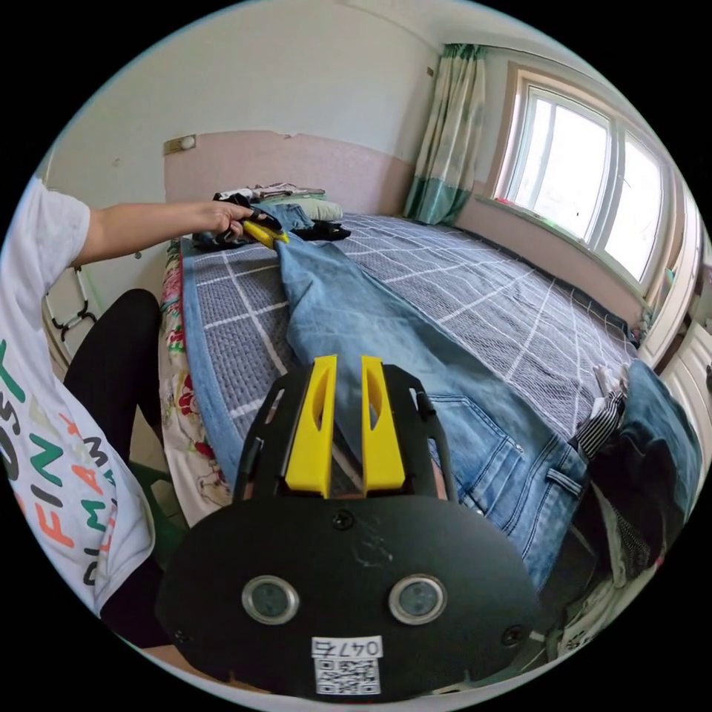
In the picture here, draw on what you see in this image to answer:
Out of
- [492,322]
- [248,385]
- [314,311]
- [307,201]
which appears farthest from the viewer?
[307,201]

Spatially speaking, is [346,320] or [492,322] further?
[492,322]

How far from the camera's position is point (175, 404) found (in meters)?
0.21

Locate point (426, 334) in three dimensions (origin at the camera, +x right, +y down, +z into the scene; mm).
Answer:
(121, -44, 354)

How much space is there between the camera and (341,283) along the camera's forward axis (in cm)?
43.3

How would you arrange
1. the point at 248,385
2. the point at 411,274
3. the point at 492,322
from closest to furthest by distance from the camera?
the point at 248,385, the point at 492,322, the point at 411,274

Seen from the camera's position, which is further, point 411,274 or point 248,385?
point 411,274

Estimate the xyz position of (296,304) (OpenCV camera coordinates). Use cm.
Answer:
(-10.5, -9.3, 34.0)

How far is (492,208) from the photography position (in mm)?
1273

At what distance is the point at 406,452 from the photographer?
6.7cm

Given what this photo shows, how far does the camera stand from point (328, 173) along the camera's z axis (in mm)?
1130

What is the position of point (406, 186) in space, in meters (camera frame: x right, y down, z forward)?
(0.459, -1.636, 1.545)

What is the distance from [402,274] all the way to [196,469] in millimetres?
638

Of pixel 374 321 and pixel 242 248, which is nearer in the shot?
pixel 374 321

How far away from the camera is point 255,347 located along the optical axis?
11.61 inches

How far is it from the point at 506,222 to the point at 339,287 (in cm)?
182.0

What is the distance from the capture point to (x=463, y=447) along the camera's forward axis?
0.21 metres

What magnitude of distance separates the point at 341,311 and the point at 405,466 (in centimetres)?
31.6

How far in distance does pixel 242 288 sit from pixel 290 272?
0.11 metres

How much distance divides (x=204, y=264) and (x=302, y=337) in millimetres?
474

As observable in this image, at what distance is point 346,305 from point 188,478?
14.15 inches

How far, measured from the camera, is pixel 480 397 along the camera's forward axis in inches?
10.47

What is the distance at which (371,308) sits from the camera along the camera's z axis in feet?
1.27
